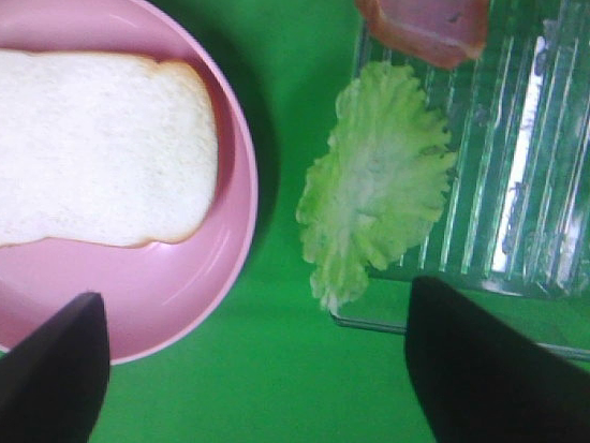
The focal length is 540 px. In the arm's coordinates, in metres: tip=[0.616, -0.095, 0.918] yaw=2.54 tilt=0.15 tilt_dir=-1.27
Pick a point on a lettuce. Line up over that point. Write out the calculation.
Lettuce: pixel (371, 203)
Going straight down, the gripper lands at: (277, 156)
Gap right in the picture ≈ 0.048 m
Gap up in the picture ≈ -0.015 m
Picture right, in the arm's axes = (cos(yaw), sin(yaw)) = (cos(2.54), sin(2.54)) = (-0.824, 0.566)
Picture up, in the arm's axes = (-sin(yaw), cos(yaw)) = (-0.566, -0.824)
Move = gap right × picture right + gap up × picture up = 0.048 × (-0.824, 0.566) + (-0.015) × (-0.566, -0.824) = (-0.031, 0.040) m
Goal = tip + move = (0.616, -0.095) + (-0.031, 0.040) = (0.585, -0.055) m
Distance to move = √((-0.031)² + 0.040²) = 0.051 m
Lined up before moving (within 0.02 m)? 0.051 ≥ 0.02, so no
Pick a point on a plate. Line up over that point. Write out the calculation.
Plate: pixel (159, 289)
Going straight down, the gripper lands at: (277, 156)
Gap right in the picture ≈ -0.063 m
Gap up in the picture ≈ -0.076 m
Picture right, in the arm's axes = (cos(yaw), sin(yaw)) = (cos(2.54), sin(2.54)) = (-0.824, 0.566)
Picture up, in the arm's axes = (-sin(yaw), cos(yaw)) = (-0.566, -0.824)
Move = gap right × picture right + gap up × picture up = -0.063 × (-0.824, 0.566) + (-0.076) × (-0.566, -0.824) = (0.095, 0.027) m
Goal = tip + move = (0.616, -0.095) + (0.095, 0.027) = (0.711, -0.068) m
Distance to move = √(0.095² + 0.027²) = 0.099 m
Lined up before moving (within 0.02 m)? 0.099 ≥ 0.02, so no
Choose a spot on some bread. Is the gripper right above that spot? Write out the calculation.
Bread: pixel (98, 142)
Going straight down, the gripper lands at: (277, 156)
Gap right in the picture ≈ -0.088 m
Gap up in the picture ≈ 0.010 m
Picture right, in the arm's axes = (cos(yaw), sin(yaw)) = (cos(2.54), sin(2.54)) = (-0.824, 0.566)
Picture up, in the arm's axes = (-sin(yaw), cos(yaw)) = (-0.566, -0.824)
Move = gap right × picture right + gap up × picture up = -0.088 × (-0.824, 0.566) + 0.010 × (-0.566, -0.824) = (0.067, -0.058) m
Goal = tip + move = (0.616, -0.095) + (0.067, -0.058) = (0.683, -0.153) m
Distance to move = √(0.067² + (-0.058)²) = 0.089 m
Lined up (within 0.02 m)? 0.089 ≥ 0.02, so no
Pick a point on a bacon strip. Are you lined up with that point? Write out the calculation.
Bacon strip: pixel (424, 4)
Going straight down, the gripper lands at: (277, 156)
Gap right in the picture ≈ 0.067 m
Gap up in the picture ≈ 0.077 m
Picture right, in the arm's axes = (cos(yaw), sin(yaw)) = (cos(2.54), sin(2.54)) = (-0.824, 0.566)
Picture up, in the arm's axes = (-sin(yaw), cos(yaw)) = (-0.566, -0.824)
Move = gap right × picture right + gap up × picture up = 0.067 × (-0.824, 0.566) + 0.077 × (-0.566, -0.824) = (-0.099, -0.026) m
Goal = tip + move = (0.616, -0.095) + (-0.099, -0.026) = (0.517, -0.121) m
Distance to move = √((-0.099)² + (-0.026)²) = 0.102 m
Lined up (within 0.02 m)? 0.102 ≥ 0.02, so no
